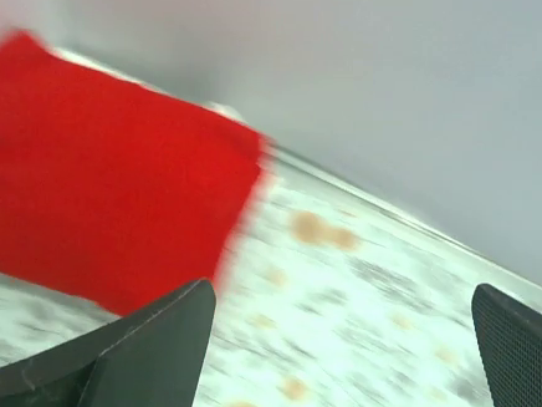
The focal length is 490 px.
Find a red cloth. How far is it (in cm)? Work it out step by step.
Position in the image: (102, 189)
Edge pixels: (41, 284), (126, 82)
Span in pixels = √((126 - 41)² + (284 - 82)²) = 219 px
Actual span ≈ 18.1 cm
Distance from the camera = focal length · actual span / span in pixels = 490 · 18.1 / 219 = 40.5 cm
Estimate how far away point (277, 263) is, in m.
0.482
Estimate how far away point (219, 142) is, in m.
0.433
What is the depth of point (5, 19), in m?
0.380
